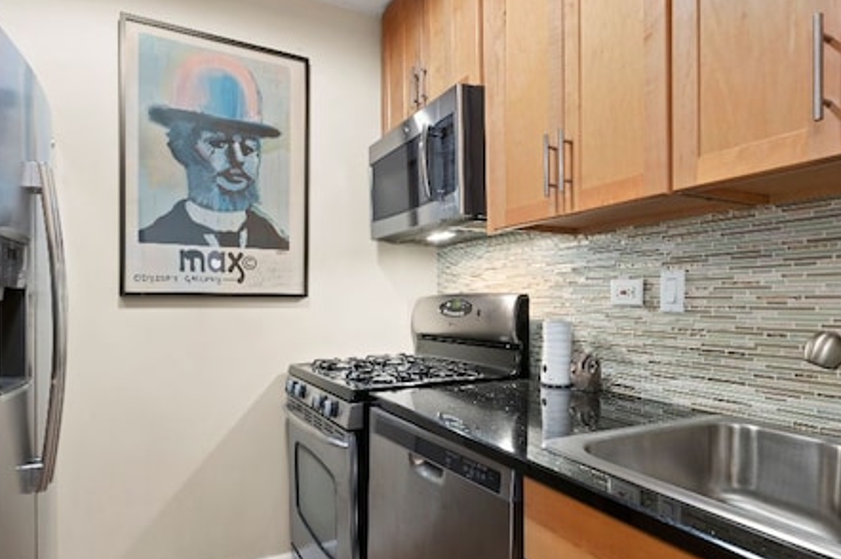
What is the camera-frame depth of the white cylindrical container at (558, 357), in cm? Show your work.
Edges: (558, 318), (555, 387)
Actual span parallel to the image plane ≈ 22.1 cm
Span in pixels = √((558 - 555)² + (387 - 318)²) = 69 px
Focal length ≈ 530 px
Distance from the camera = focal length · actual span / span in pixels = 530 · 22.1 / 69 = 169.8 cm
